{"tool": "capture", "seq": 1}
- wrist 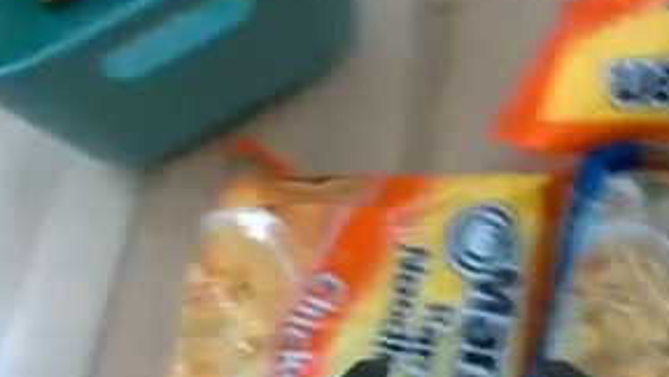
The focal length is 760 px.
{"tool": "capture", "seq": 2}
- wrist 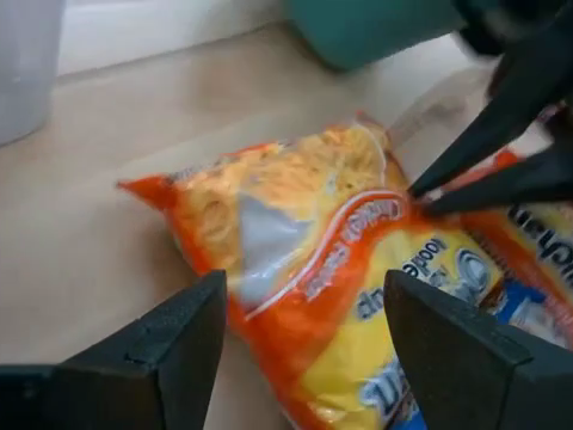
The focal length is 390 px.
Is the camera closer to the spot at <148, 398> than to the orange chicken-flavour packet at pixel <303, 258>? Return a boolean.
true
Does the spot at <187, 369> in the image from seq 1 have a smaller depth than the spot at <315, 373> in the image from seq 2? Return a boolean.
false
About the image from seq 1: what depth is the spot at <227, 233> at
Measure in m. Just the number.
0.234
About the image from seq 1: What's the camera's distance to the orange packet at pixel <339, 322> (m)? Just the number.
0.209
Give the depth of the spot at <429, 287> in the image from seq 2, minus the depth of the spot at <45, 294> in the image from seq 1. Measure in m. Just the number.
-0.186
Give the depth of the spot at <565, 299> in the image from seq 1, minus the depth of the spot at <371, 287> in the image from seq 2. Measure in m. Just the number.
0.064
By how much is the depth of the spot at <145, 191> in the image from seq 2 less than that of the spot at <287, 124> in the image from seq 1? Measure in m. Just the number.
0.165
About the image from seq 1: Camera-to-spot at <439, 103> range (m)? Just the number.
0.271
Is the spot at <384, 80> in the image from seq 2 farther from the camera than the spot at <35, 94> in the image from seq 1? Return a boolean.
true
